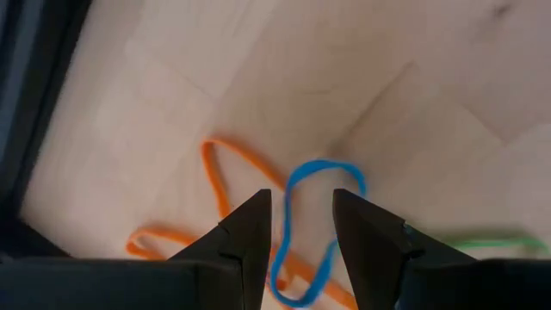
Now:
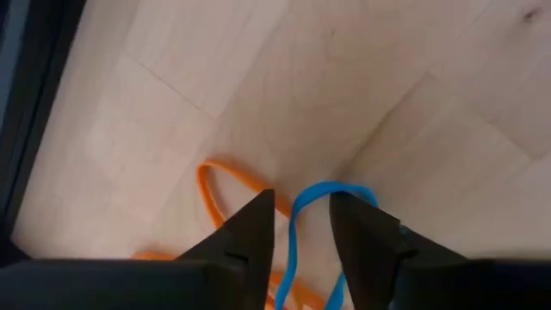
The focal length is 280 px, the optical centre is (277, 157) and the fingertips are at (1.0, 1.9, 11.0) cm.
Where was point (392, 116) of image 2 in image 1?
[379, 101]
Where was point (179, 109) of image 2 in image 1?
[183, 92]
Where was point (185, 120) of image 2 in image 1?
[189, 101]
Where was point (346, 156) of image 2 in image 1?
[337, 136]
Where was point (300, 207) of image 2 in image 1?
[295, 183]
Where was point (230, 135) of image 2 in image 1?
[230, 116]
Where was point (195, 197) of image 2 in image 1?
[198, 170]
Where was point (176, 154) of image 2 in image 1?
[180, 131]
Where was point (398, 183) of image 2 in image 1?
[383, 162]
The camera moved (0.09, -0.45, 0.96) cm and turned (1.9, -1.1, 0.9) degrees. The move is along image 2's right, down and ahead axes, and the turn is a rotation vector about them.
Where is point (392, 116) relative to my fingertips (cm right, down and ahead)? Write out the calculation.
Same point in image 1: (379, 101)
Lens distortion: small
With the camera's turn undone = (379, 101) rotated by (-1.9, 1.1, -0.9) degrees = (384, 109)
Shift in x = 384 - 392 = -8 px, too small to triangulate
Depth ≈ 9.2 cm
Right of the camera = (x - centre x) × depth / focal length = (392 - 277) × 9.2 / 280 = 3.8 cm
Down from the camera = (y - centre y) × depth / focal length = (116 - 157) × 9.2 / 280 = -1.3 cm
From the fingertips = (right, down, depth) - fingertips = (3.8, -1.3, 9.2) - (1.0, 1.9, 11.0) = (2.8, -3.2, -1.8) cm
Is that point where the fingertips would close? no
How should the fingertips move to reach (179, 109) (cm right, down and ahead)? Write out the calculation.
Same point in image 1: (183, 92)
Lens distortion: small, but the shift is too small to rely on once the turn is undone
Depth ≈ 10.8 cm
Right of the camera = (x - centre x) × depth / focal length = (179 - 277) × 10.8 / 280 = -3.8 cm
Down from the camera = (y - centre y) × depth / focal length = (109 - 157) × 10.8 / 280 = -1.9 cm
From the fingertips = (right, down, depth) - fingertips = (-3.8, -1.9, 10.8) - (1.0, 1.9, 11.0) = (-4.8, -3.8, -0.2) cm
Is that point where the fingertips would close? no
